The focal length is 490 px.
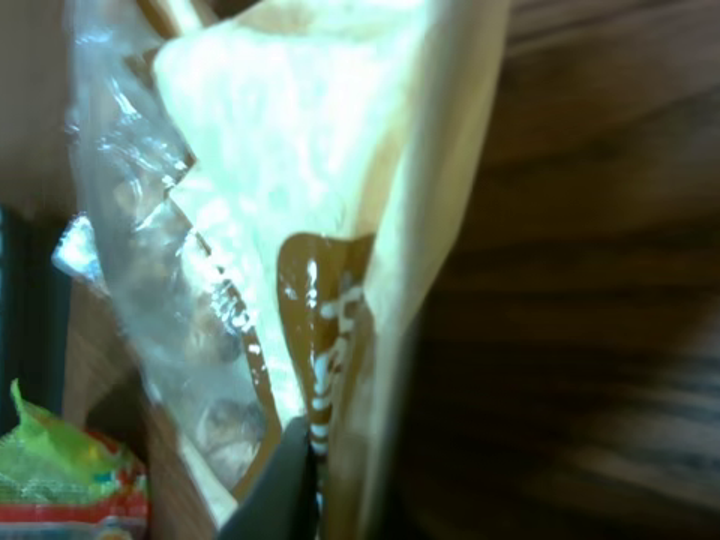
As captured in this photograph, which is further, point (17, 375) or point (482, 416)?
point (17, 375)

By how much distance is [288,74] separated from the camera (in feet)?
0.303

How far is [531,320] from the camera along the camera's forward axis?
0.091m

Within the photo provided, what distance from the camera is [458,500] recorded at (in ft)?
0.331

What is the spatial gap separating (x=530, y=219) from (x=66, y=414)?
14.74 inches

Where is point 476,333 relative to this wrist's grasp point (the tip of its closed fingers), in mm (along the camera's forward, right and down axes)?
(4, 30, -22)

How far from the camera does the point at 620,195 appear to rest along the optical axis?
81mm

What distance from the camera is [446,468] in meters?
0.104

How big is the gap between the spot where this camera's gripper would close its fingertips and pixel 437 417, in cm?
2.6

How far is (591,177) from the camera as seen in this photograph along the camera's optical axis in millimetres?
85

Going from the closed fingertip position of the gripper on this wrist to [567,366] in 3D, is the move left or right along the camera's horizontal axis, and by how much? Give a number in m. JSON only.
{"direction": "right", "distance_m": 0.043}

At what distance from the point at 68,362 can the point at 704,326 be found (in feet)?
1.276

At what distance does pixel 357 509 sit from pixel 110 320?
0.260 meters

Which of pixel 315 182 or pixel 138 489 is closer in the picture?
pixel 315 182

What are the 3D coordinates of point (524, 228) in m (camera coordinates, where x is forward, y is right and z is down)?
(0.092, 0.030, -0.008)

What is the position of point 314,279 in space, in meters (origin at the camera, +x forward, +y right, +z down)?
(0.083, -0.008, 0.002)

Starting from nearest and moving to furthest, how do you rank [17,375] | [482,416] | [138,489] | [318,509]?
[318,509]
[482,416]
[138,489]
[17,375]

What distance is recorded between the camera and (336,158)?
87 mm

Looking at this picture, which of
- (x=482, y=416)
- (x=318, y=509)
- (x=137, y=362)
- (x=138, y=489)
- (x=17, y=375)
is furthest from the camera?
(x=17, y=375)

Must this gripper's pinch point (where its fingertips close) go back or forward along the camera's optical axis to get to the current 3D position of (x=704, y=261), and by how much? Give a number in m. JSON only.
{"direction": "back", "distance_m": 0.022}

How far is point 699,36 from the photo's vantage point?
0.073m

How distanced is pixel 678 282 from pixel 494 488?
0.050m

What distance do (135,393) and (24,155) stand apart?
516mm

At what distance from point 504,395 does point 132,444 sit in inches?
8.37

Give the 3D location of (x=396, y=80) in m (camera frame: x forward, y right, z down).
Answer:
(0.081, 0.006, -0.032)

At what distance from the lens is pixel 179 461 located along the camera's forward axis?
19.6cm
